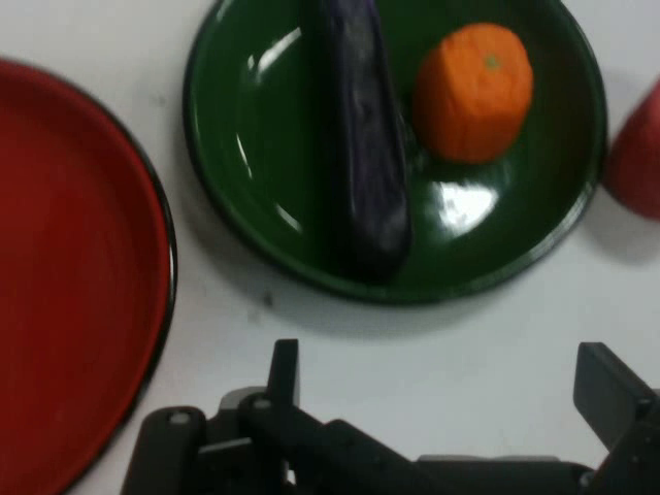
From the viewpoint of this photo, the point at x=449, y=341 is 0.33 meters away.
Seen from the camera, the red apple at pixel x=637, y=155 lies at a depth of 0.32 meters.
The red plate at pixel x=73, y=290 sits 0.32 meters from the camera.
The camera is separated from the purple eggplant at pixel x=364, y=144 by 0.31 meters.
